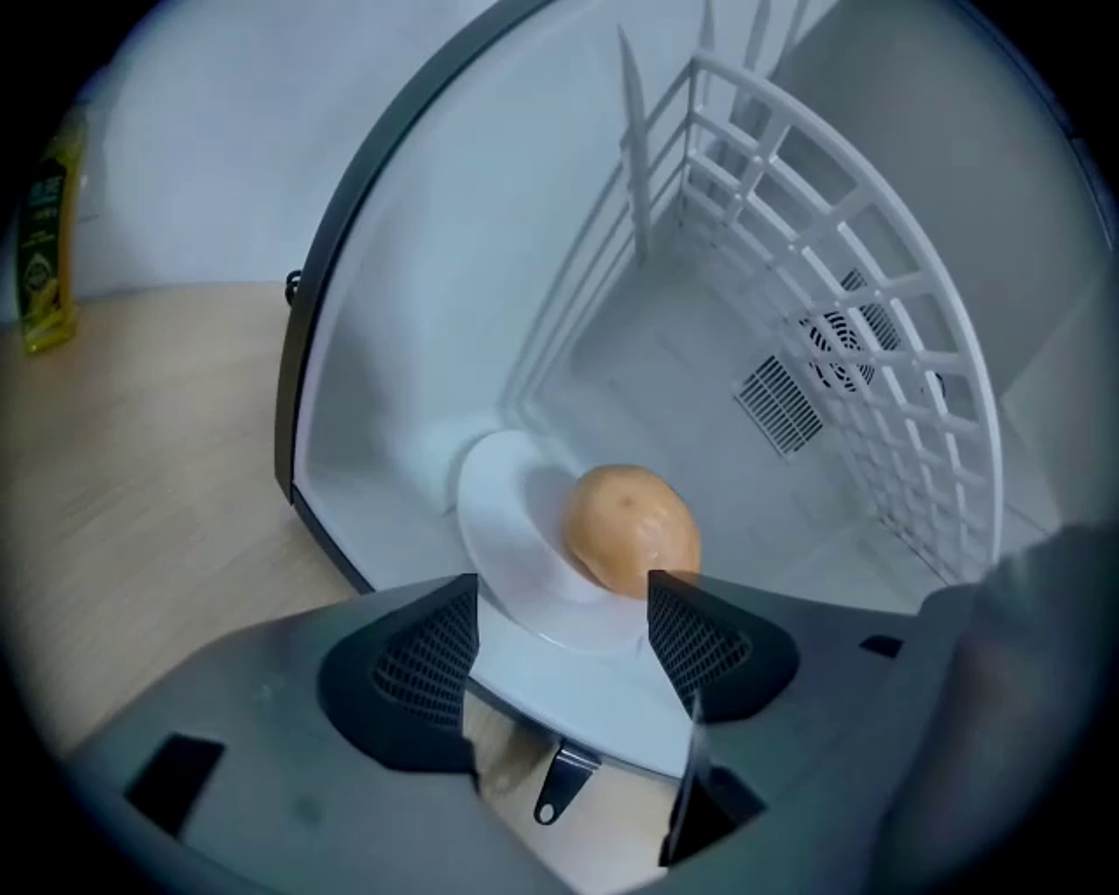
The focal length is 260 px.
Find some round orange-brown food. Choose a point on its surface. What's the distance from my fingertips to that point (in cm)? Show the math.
Where the fingertips would meet: at (580, 568), depth ≈ 11.0 cm
Round orange-brown food: at (626, 527), depth ≈ 12.6 cm
Ahead = object depth - fingertip depth = 12.6 - 11.0 = 1.6 cm
Right of the fingertips ≈ 2.4 cm
Down from the fingertips ≈ -1.4 cm
Straight-line distance = √(ahead² + right² + down²) = √(1.6² + 2.4² + (-1.4)²) = 3.2 cm
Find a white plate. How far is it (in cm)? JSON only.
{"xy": [514, 492], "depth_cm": 15.2}
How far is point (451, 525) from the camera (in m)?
0.112
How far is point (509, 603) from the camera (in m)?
0.105
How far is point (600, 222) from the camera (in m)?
0.094
